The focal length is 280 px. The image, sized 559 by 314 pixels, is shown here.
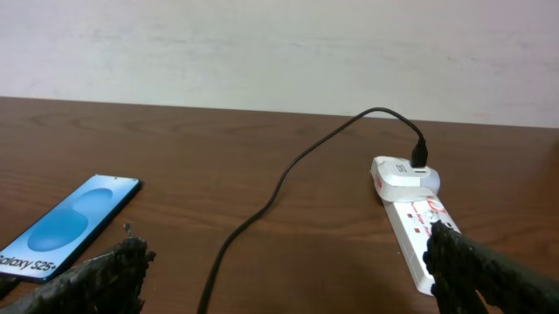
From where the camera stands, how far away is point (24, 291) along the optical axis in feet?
0.82

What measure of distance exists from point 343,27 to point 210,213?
15.87 inches

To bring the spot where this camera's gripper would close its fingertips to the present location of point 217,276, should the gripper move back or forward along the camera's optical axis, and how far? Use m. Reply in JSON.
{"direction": "forward", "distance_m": 0.176}

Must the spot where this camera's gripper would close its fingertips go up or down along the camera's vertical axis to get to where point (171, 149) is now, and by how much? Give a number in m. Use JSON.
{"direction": "up", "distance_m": 0.046}

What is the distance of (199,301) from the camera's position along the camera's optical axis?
0.25 m

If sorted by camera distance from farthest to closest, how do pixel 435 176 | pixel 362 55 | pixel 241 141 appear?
pixel 362 55 > pixel 241 141 > pixel 435 176

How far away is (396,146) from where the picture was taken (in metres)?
0.50

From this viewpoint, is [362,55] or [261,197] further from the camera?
[362,55]

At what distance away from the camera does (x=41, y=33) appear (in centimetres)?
57.1

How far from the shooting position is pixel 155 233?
31.4 cm

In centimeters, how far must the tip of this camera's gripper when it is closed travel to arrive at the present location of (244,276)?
19.8

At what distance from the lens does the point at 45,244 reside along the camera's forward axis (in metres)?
0.28

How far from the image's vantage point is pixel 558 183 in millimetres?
418

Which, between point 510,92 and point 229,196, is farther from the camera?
point 510,92

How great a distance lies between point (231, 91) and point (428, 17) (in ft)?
1.28

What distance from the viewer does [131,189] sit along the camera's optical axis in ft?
1.19

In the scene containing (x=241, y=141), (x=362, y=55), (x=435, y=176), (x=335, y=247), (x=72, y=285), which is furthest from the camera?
(x=362, y=55)

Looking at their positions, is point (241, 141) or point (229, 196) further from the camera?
point (241, 141)

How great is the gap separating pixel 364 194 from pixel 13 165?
1.674ft

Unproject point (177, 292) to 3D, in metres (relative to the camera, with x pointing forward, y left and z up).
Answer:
(0.256, 0.090, -0.124)

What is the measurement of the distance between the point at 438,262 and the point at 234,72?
1.791ft

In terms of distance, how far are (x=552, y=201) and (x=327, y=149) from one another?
0.31m

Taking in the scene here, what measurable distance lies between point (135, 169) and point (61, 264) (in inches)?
6.72

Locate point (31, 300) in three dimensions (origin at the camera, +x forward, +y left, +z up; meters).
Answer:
(0.060, 0.052, -0.031)

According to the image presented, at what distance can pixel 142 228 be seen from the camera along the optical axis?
319 millimetres

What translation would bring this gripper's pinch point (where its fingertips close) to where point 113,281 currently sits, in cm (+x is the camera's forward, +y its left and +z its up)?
(-1.8, 4.5, 0.0)

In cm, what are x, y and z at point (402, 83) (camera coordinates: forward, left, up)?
(55.6, -24.7, 14.4)
